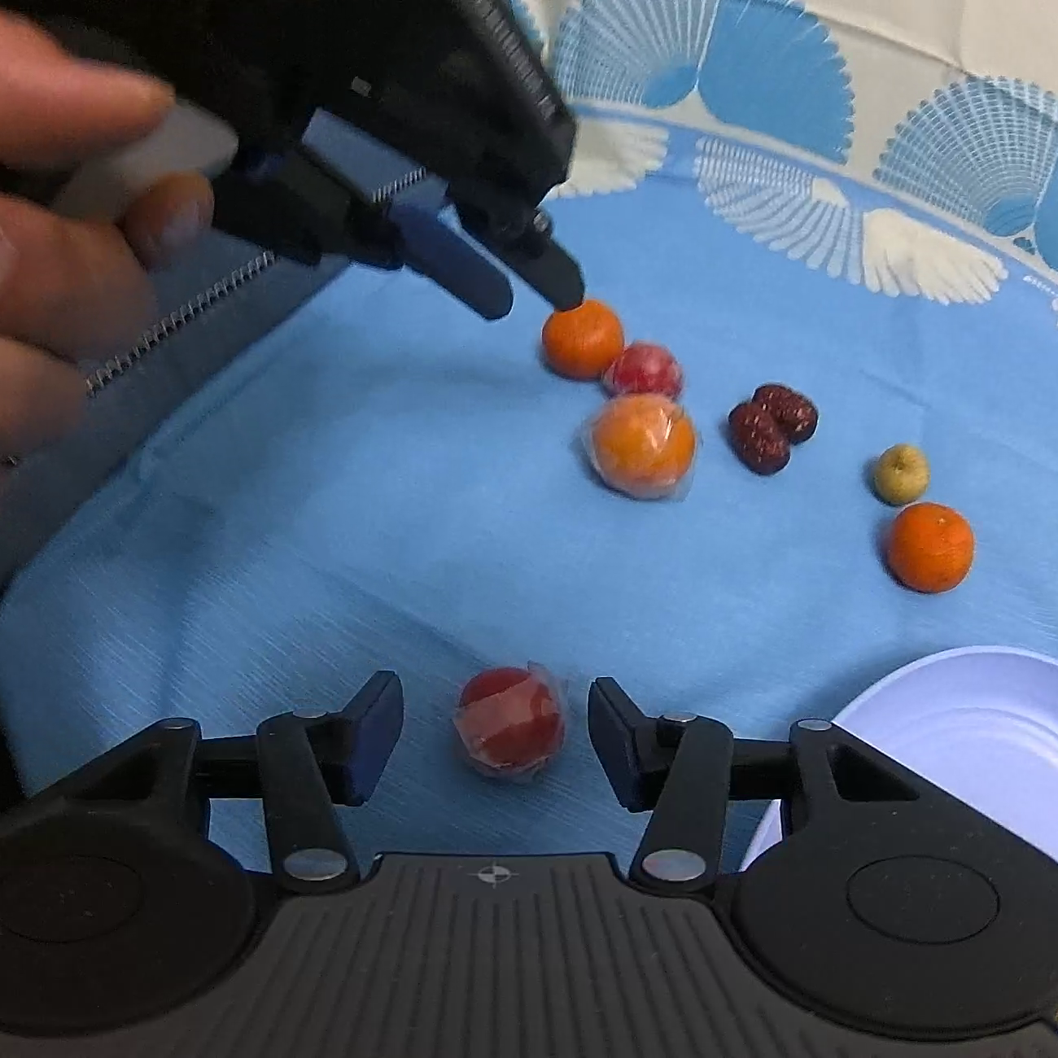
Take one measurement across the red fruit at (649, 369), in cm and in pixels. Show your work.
Physical span ~ 3.2 cm
Endpoints: (609, 367), (682, 372)
Apparent span = sqrt((682 - 609)**2 + (372 - 367)**2) = 73 px
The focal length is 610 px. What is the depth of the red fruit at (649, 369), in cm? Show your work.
Distance from the camera = focal length * physical span / apparent span = 610 * 3.2 / 73 = 26.7 cm
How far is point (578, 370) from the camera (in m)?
0.271
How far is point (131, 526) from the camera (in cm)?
25.3
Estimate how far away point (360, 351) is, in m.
0.307
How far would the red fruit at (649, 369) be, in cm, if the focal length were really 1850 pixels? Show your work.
Distance from the camera = focal length * physical span / apparent span = 1850 * 3.2 / 73 = 81.1 cm
